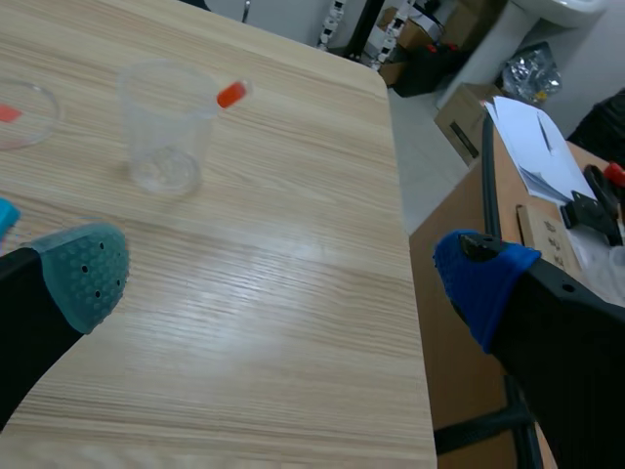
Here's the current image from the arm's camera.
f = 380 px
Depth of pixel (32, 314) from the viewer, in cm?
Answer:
Somewhere near 7.8 cm.
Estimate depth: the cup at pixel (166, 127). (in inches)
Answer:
11.2 in from the camera.
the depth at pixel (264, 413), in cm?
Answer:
Estimated at 27.3 cm.
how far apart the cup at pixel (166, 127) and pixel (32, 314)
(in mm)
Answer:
It comes to 234 mm.
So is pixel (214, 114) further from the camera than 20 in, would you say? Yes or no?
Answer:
No
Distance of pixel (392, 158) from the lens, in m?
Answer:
I'd say 0.500 m.
